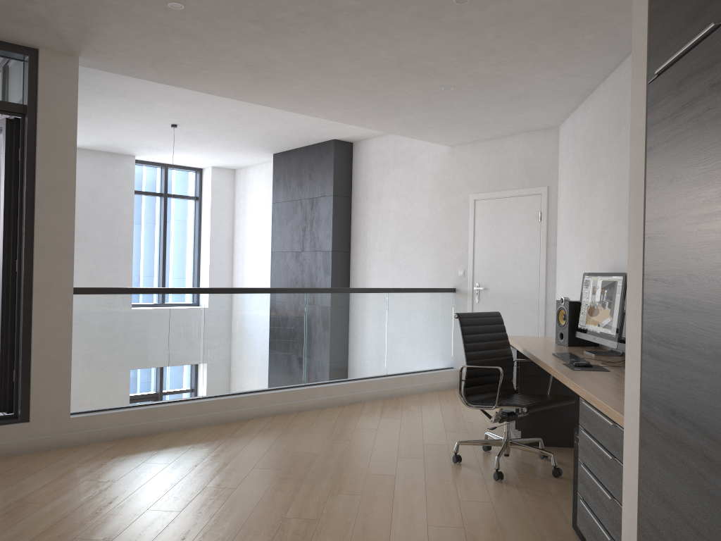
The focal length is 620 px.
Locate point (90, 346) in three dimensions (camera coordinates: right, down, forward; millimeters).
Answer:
(-1942, 544, 4490)

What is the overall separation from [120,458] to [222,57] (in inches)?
109

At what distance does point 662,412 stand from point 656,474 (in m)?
0.20

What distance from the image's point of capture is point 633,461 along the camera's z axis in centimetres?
214

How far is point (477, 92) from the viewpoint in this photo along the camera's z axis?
4.96 metres

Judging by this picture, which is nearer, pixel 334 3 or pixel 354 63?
pixel 334 3

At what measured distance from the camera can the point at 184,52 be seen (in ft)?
13.8

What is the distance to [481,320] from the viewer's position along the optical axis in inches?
169

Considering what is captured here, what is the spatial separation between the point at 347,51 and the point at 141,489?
2967 millimetres

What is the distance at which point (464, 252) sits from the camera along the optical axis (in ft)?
22.6

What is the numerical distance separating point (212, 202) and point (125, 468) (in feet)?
23.8

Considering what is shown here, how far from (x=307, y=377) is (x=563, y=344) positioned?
2.33 m

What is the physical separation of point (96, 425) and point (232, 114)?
3893mm

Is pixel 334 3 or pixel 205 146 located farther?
pixel 205 146

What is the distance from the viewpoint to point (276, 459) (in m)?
4.13

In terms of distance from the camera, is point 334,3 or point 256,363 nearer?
point 334,3

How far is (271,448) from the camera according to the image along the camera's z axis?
4.39m

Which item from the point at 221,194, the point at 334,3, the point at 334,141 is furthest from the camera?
the point at 221,194

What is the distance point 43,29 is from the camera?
385 centimetres

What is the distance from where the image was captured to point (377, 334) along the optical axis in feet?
20.5

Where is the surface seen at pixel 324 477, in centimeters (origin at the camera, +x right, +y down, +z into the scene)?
(-22, 126, 380)

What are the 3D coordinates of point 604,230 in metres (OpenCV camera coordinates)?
(1.76, -0.29, 4.51)

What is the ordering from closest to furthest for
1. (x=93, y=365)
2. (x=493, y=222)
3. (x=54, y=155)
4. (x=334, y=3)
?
(x=334, y=3) < (x=54, y=155) < (x=93, y=365) < (x=493, y=222)
